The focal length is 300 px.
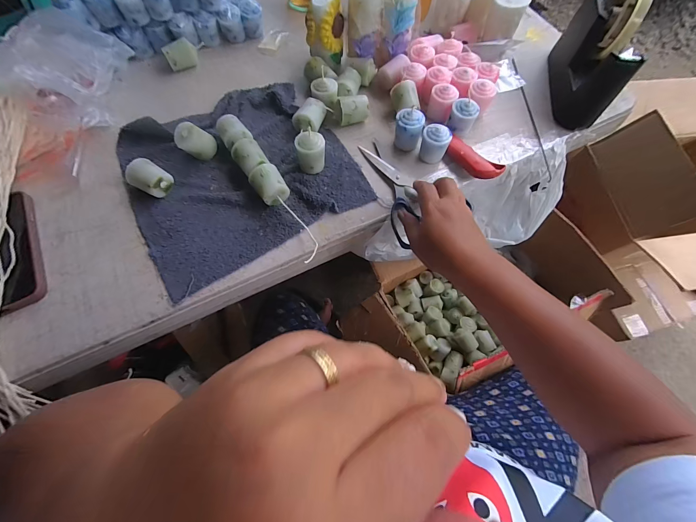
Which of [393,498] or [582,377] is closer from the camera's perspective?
[393,498]

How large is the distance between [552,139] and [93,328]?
651 mm

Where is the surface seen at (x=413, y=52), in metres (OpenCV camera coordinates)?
(0.103, -0.324, 0.469)

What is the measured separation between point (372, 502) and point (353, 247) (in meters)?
0.354

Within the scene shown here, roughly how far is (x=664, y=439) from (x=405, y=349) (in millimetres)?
431

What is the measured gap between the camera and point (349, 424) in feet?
0.259

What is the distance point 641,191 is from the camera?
632 mm

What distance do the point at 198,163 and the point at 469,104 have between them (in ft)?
1.274

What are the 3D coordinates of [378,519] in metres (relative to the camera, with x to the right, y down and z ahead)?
(0.007, 0.057, 0.066)

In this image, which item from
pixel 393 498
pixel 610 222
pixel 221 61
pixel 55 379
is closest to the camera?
pixel 393 498

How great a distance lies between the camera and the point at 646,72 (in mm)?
1700

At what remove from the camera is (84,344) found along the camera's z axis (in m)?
0.326

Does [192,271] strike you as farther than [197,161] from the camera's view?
No

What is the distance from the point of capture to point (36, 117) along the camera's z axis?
0.421 m

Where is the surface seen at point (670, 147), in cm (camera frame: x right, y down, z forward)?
(63.6, -22.4, 59.4)

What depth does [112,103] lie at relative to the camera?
44.7 cm

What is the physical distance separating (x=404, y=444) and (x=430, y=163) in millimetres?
414

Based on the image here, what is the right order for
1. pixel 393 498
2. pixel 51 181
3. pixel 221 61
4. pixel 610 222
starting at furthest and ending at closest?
pixel 610 222, pixel 221 61, pixel 51 181, pixel 393 498

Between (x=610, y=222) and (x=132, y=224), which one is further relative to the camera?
(x=610, y=222)

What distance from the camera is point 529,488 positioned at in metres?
0.199

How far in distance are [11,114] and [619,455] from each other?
778mm

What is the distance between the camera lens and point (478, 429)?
1.406ft

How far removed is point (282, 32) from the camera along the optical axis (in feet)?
1.791
